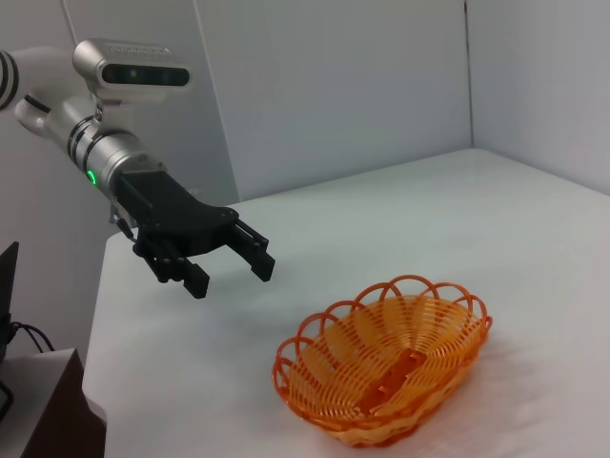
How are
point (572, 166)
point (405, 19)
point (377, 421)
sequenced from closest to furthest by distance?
1. point (377, 421)
2. point (572, 166)
3. point (405, 19)

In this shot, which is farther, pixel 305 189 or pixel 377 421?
pixel 305 189

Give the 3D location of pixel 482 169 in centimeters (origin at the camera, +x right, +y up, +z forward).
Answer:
(25.1, 8.9, 84.8)

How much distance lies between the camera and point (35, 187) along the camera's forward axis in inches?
42.45

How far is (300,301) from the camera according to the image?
0.569 metres

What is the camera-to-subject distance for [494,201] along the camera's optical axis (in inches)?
28.50

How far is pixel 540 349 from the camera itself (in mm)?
441

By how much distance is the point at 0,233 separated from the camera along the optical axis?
3.589 feet

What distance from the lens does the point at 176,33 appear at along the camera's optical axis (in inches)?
36.64

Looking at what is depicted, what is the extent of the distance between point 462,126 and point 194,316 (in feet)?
1.899

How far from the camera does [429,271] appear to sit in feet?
1.915

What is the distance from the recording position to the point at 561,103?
2.422 ft

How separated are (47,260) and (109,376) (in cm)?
71.0

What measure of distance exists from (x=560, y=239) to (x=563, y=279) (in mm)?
86

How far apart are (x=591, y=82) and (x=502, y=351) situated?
1.303ft

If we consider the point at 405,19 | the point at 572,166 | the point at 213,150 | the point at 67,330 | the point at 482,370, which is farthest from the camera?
the point at 67,330

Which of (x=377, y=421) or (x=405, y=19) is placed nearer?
(x=377, y=421)

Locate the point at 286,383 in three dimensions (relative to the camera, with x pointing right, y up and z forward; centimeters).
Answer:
(-1.8, -11.0, 41.8)

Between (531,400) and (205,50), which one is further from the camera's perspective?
(205,50)

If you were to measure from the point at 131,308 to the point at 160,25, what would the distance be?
20.58 inches

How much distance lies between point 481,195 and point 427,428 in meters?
0.433

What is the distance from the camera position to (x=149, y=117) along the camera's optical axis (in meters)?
0.968

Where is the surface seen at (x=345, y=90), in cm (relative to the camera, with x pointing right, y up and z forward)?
(5.3, 21.4, 88.2)
